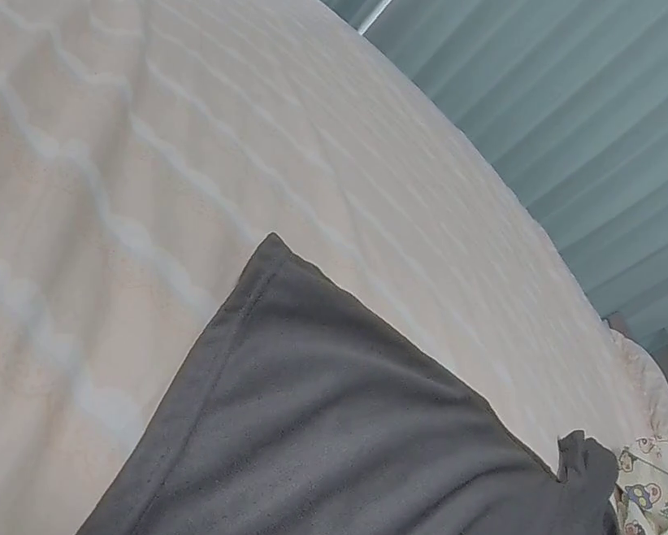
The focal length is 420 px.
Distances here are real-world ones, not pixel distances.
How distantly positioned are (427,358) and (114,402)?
22.0 cm

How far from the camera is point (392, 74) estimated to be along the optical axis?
1057 mm

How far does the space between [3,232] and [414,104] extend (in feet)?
3.095

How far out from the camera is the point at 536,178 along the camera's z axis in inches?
61.23

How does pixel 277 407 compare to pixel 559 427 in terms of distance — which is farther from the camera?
pixel 559 427

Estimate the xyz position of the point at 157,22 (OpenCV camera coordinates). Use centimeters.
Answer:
(-15.4, -25.0, 37.5)

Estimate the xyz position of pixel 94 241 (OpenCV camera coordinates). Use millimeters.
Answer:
(-106, -15, 173)

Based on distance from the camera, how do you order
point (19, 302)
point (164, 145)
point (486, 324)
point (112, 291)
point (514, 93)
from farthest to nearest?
1. point (514, 93)
2. point (486, 324)
3. point (164, 145)
4. point (112, 291)
5. point (19, 302)

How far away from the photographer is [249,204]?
0.277 metres

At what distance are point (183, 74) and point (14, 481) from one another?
0.334 meters

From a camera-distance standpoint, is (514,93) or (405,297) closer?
(405,297)

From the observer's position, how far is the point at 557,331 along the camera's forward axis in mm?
727

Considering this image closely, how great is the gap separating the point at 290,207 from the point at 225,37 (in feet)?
0.915

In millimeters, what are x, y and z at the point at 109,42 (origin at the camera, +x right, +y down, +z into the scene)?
(-159, -184, 288)

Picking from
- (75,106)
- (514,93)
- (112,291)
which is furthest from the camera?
(514,93)

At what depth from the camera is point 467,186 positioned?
2.647 ft

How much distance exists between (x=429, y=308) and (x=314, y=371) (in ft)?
0.613

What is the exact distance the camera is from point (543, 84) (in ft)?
4.619

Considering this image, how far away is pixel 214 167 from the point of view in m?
0.277

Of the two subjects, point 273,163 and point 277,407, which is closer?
point 277,407

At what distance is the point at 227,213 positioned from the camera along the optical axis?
0.255 meters

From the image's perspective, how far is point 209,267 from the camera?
0.709ft

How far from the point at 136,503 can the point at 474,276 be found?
0.476m
